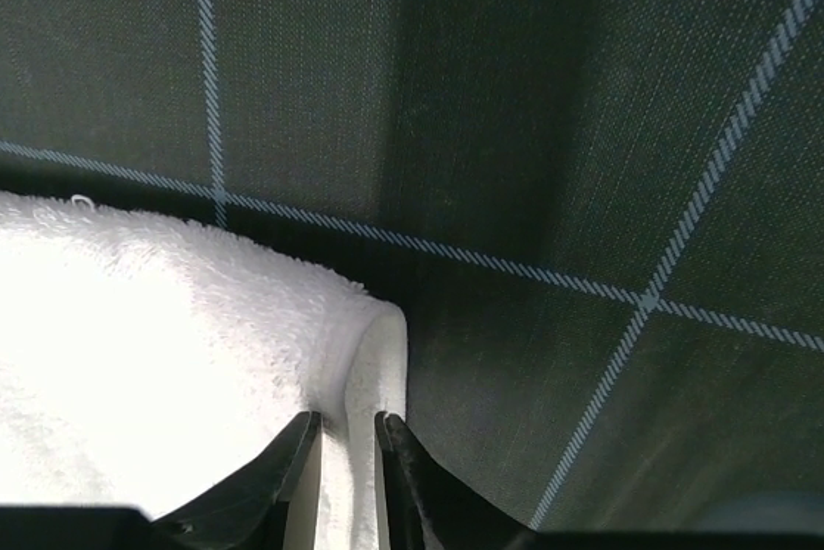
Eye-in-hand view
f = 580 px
I need to know whether the towel near (83, 356) is less than 50 mm from the hand's fingertips. no
